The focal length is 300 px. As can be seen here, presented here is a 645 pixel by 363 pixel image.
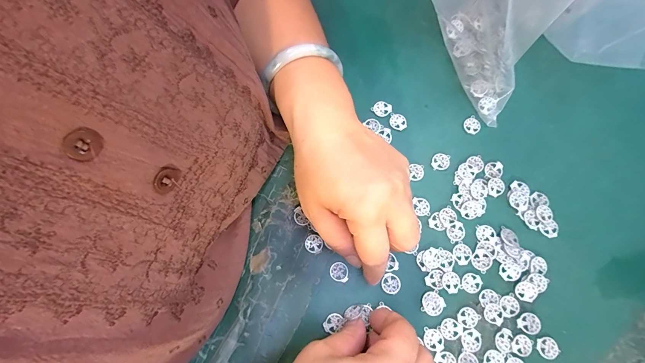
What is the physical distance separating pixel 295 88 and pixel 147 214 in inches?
4.79

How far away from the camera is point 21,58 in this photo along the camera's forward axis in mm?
112

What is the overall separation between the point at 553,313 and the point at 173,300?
0.274m

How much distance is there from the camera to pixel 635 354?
223mm

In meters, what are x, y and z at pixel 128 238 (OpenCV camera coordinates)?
(-0.094, 0.027, 0.143)

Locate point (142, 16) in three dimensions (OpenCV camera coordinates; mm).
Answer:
(-80, -73, 132)

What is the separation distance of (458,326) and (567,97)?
0.769 ft

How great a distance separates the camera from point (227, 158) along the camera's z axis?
179mm

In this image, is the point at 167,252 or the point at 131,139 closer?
the point at 131,139

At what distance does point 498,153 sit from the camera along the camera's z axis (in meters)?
0.262

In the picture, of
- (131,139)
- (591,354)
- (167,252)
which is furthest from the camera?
(591,354)

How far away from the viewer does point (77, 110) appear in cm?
12.4

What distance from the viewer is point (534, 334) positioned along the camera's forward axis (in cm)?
22.5

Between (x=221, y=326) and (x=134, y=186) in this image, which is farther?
(x=221, y=326)

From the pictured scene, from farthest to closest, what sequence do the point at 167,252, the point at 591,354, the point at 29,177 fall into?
1. the point at 591,354
2. the point at 167,252
3. the point at 29,177

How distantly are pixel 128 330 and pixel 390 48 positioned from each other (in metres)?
0.296

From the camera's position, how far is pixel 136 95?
0.446 feet

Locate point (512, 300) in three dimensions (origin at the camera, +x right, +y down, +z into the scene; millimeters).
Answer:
(148, 93, 232)

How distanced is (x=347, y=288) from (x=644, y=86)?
0.330 meters

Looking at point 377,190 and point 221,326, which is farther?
point 221,326

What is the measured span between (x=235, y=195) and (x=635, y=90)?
367 millimetres

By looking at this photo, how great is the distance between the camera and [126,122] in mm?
136

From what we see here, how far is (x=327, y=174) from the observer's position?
0.185 meters
